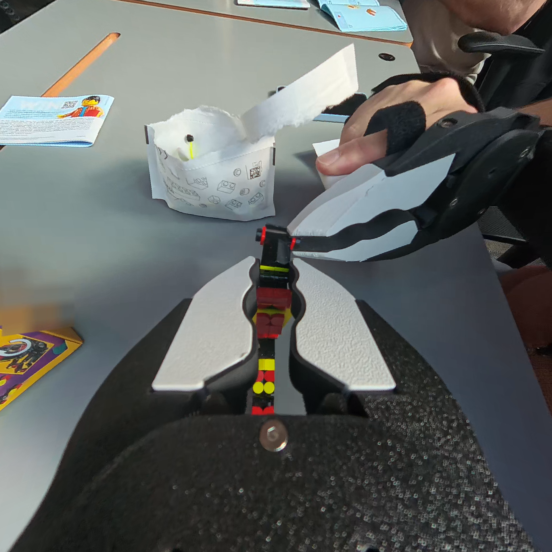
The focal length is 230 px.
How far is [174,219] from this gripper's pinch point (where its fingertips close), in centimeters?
16.0

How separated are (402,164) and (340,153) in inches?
1.40

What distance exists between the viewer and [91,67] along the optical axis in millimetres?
373

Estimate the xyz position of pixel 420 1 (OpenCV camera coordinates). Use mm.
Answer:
(419, -797, 672)

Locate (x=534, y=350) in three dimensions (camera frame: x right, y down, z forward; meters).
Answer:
(0.253, 0.073, 0.227)

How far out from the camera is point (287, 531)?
0.038 metres

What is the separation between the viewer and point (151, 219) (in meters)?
0.247

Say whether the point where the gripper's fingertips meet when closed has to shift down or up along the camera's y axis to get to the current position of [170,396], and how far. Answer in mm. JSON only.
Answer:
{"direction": "down", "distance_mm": 41}

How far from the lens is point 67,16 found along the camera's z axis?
448mm

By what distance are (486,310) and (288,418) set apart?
0.887 ft

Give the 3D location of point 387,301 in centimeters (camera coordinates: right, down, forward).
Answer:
(10.8, 2.5, 22.5)

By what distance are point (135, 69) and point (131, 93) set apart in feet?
0.239

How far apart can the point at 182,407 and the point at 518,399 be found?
0.272 meters

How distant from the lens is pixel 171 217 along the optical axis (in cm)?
25.0

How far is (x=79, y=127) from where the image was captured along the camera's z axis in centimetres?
29.4

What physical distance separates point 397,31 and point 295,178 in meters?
0.585

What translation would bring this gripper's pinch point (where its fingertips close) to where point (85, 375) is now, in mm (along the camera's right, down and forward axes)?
(-144, 84, 32)

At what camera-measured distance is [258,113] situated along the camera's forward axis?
15.0cm

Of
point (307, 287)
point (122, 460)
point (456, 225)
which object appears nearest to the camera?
point (122, 460)

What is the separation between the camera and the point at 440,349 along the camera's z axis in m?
0.207

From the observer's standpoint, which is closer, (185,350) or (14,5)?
(185,350)

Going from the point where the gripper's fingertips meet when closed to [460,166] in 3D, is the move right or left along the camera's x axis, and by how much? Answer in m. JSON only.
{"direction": "right", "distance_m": 0.102}

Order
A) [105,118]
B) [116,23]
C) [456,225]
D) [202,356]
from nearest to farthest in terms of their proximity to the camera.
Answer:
[202,356] → [456,225] → [105,118] → [116,23]

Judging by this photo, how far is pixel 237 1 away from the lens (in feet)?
1.796

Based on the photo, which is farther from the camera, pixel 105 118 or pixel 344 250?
pixel 105 118

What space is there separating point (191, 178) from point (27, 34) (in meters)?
0.547

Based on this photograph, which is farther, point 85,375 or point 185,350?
point 85,375
